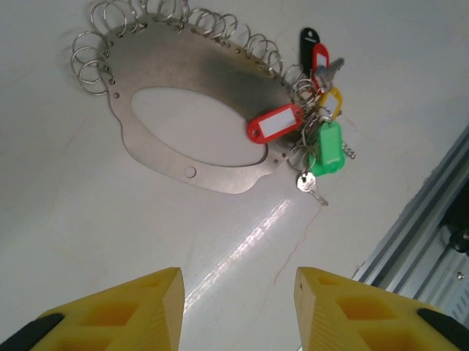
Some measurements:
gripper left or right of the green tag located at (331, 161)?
left

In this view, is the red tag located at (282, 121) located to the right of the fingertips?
Yes

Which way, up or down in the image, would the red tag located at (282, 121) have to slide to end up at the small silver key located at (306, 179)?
down

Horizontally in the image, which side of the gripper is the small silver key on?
right

